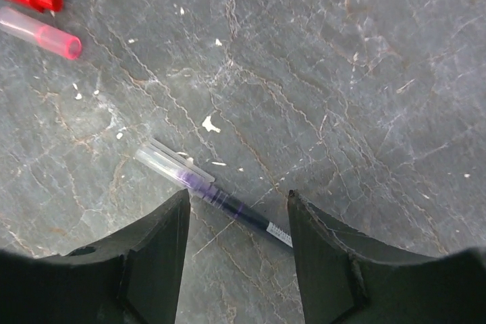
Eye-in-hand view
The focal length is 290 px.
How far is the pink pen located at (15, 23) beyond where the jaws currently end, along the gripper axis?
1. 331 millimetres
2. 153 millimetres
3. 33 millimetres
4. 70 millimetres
4. 70 millimetres
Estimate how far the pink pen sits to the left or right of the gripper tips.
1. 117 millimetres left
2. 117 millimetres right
1. 117 millimetres left
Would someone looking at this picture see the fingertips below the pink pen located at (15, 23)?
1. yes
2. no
1. yes
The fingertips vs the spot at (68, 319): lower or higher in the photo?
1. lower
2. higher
2. higher
